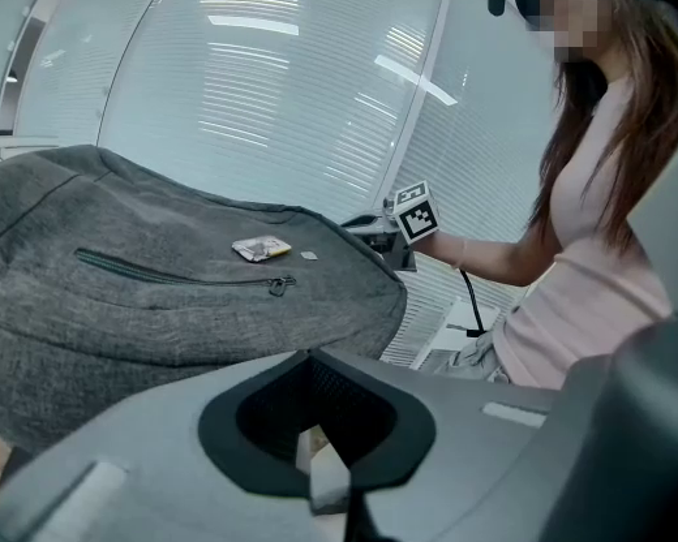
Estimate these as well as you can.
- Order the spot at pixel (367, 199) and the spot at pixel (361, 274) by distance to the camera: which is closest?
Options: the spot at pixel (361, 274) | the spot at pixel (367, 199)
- the spot at pixel (361, 274)
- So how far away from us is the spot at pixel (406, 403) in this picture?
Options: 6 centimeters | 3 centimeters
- 6 centimeters
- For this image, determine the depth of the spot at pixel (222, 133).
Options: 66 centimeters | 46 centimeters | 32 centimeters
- 46 centimeters
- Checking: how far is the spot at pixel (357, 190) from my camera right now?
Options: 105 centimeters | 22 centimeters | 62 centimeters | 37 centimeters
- 62 centimeters
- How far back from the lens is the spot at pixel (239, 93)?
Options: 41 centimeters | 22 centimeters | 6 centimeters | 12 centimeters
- 41 centimeters
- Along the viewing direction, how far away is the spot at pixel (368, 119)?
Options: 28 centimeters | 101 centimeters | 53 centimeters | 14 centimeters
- 53 centimeters
